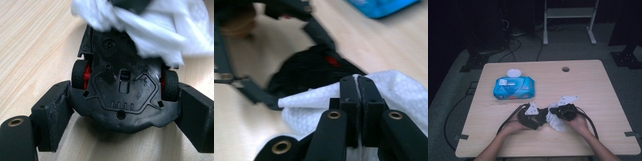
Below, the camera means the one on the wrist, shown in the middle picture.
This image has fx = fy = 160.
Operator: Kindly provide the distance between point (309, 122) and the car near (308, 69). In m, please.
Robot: 0.056 m
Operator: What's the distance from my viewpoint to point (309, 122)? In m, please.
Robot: 0.103 m
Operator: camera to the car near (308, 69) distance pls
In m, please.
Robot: 0.144 m
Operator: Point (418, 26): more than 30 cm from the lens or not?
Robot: no
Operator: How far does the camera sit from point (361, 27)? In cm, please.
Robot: 20.9 cm
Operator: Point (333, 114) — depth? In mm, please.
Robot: 69 mm
